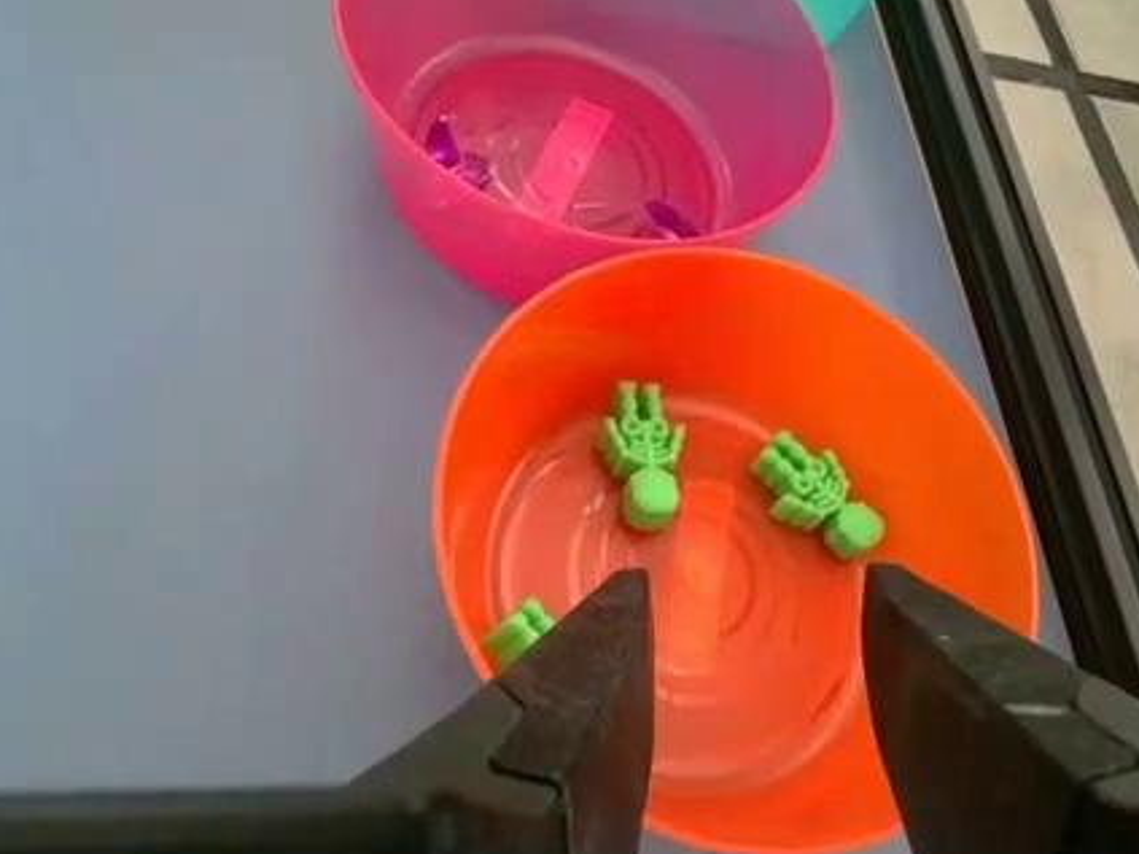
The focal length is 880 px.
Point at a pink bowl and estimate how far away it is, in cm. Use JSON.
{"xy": [604, 119], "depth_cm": 24.8}
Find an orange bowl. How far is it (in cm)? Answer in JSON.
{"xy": [771, 354], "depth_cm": 20.5}
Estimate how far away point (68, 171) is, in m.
0.20
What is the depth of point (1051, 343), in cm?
24.8
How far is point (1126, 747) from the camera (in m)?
0.06
